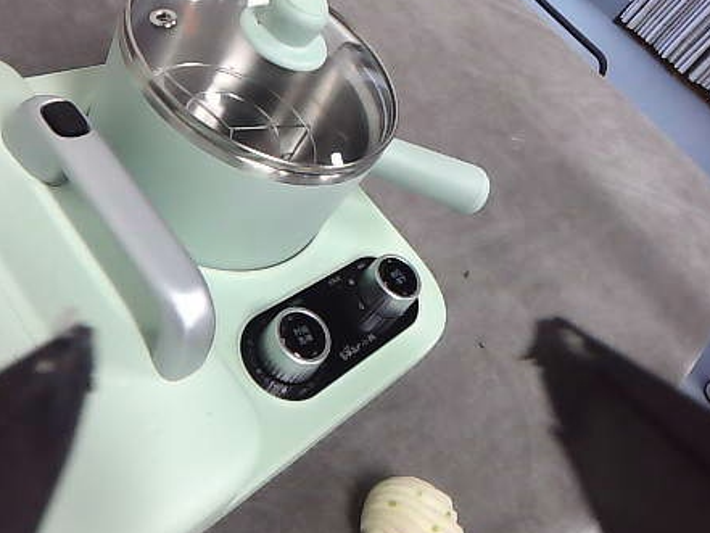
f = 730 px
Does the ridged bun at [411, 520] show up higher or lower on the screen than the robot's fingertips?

The ridged bun at [411, 520] is lower in the shot.

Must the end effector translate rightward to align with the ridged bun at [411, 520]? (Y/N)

Y

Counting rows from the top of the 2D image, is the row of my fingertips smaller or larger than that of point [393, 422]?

The row number is smaller for the fingertips.

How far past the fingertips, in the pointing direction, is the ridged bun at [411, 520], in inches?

The fingertips would draw even with the ridged bun at [411, 520] after a forward move of 7.4 in.

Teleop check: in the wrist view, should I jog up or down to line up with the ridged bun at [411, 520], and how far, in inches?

In the wrist view, the vertical jog that puts the tool tip in line with the ridged bun at [411, 520] is 9.3 in down.

